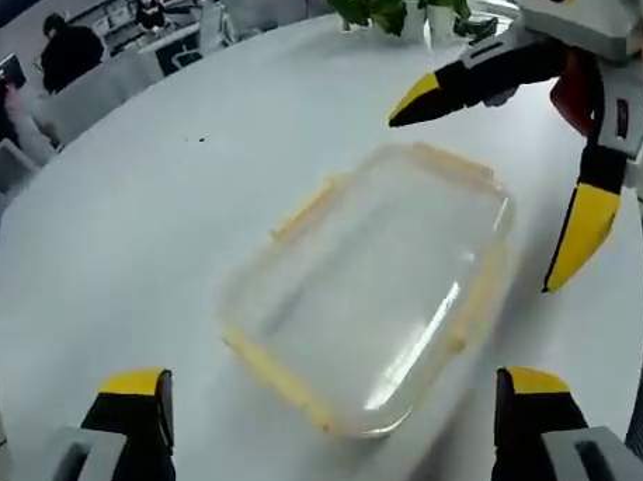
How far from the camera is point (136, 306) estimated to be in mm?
238

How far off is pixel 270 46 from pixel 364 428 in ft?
3.09

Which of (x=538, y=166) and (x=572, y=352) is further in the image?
(x=538, y=166)

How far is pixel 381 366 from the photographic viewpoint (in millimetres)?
180

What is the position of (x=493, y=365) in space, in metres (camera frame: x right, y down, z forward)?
(0.113, 0.085, 0.163)

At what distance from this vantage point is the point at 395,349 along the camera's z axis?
0.18 meters

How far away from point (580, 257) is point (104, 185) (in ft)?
1.87

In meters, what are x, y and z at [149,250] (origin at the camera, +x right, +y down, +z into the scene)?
(-0.184, 0.011, 0.280)

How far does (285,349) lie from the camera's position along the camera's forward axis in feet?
0.65

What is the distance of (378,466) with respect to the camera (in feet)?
0.45

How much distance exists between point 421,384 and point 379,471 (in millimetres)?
63

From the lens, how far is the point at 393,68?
1.638 ft

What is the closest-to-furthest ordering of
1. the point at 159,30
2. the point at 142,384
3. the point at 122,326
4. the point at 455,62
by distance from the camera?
the point at 142,384 → the point at 455,62 → the point at 122,326 → the point at 159,30

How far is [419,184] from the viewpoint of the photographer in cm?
28.1

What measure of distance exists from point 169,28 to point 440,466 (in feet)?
15.82

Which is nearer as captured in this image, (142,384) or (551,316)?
(142,384)

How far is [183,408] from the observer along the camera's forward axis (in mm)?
175

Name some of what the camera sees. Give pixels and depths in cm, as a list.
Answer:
- round white table [118, 246]: 29.5 cm
